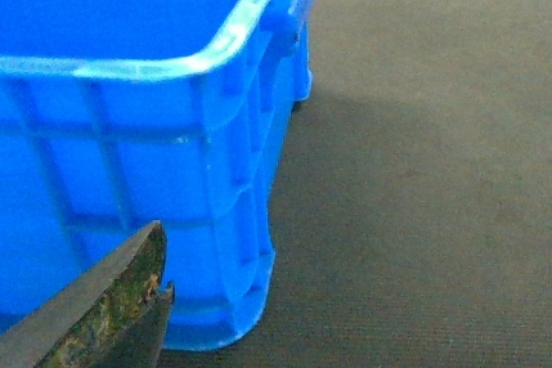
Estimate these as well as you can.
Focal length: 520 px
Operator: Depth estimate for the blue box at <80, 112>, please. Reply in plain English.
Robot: That's 18.9 centimeters.
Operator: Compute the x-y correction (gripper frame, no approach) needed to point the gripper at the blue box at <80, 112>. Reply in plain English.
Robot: You'd move 10.2 centimeters left and 2.1 centimeters down.
